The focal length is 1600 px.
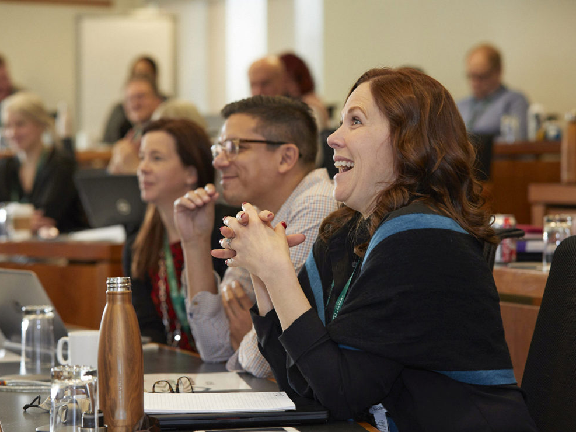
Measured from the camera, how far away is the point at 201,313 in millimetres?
3745

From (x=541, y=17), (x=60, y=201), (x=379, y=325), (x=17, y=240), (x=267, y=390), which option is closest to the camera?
(x=379, y=325)

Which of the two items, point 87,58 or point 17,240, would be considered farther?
point 87,58

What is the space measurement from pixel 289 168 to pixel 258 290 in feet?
4.70

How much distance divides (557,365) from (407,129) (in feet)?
1.47

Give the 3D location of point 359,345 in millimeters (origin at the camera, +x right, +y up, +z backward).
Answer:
(103, -186, -2300)

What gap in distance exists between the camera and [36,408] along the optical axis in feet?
8.53

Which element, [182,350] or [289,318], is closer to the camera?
[289,318]

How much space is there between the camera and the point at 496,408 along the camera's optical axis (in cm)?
227

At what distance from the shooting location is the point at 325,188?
3.77 meters

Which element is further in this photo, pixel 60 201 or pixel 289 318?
pixel 60 201

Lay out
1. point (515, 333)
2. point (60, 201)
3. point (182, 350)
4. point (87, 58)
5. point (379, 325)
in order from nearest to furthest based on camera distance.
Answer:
point (379, 325) < point (182, 350) < point (515, 333) < point (60, 201) < point (87, 58)

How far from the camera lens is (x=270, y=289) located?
98.0 inches

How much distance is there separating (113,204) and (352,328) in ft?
14.4

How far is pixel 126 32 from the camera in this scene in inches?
677

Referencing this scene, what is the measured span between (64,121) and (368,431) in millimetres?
10385

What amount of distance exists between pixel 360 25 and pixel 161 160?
920 centimetres

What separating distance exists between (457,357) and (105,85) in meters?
15.4

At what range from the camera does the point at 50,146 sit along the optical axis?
8786mm

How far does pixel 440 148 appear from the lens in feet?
8.34

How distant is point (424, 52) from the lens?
13580 mm

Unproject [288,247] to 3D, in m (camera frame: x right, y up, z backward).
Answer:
(0.00, -0.05, -2.55)

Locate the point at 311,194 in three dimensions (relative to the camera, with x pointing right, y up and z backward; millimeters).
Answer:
(54, 51, -3731)
